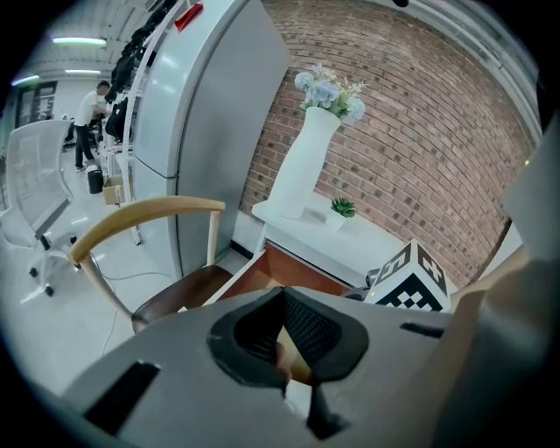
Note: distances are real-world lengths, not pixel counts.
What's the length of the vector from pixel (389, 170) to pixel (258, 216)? around 80.0 cm
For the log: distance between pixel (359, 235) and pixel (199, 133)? around 68.5 cm
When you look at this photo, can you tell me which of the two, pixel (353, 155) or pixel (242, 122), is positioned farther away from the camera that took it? pixel (353, 155)
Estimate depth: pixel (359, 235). around 39.5 cm
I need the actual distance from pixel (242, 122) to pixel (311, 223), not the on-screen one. around 62.5 cm
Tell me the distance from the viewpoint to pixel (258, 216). around 27.8 cm
